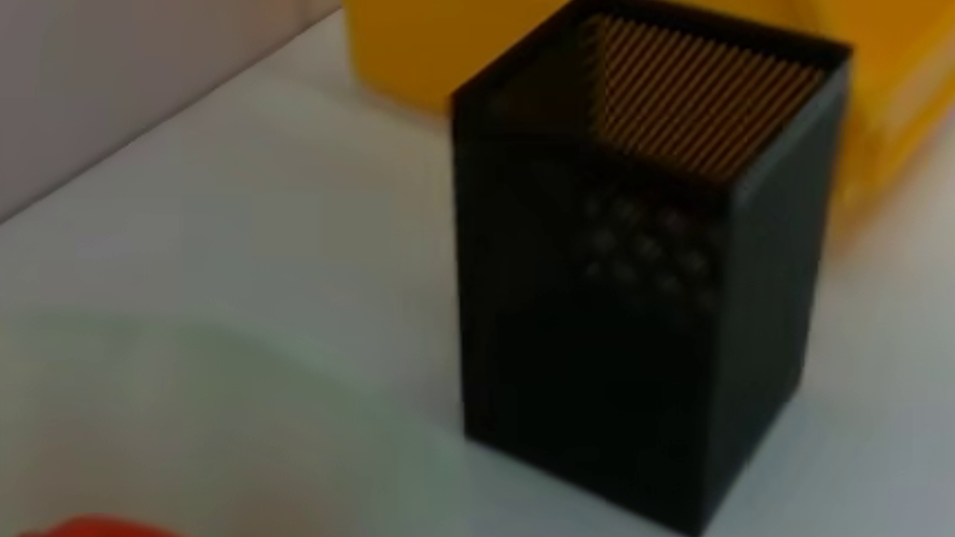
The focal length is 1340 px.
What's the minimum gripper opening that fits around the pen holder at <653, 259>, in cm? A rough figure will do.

10

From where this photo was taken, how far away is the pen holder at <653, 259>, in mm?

299

